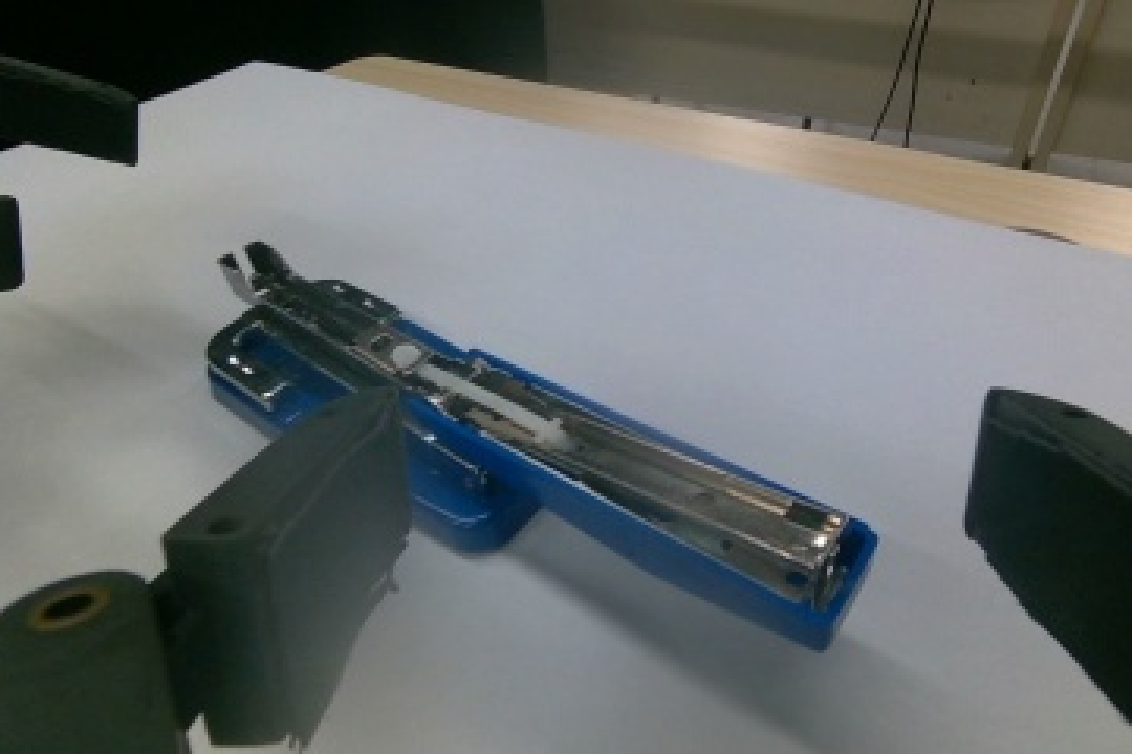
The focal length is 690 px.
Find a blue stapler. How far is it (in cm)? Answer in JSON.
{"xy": [520, 447], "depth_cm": 15.7}
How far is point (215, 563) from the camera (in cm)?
6.1
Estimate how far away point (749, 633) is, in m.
0.152
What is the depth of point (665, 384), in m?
0.215
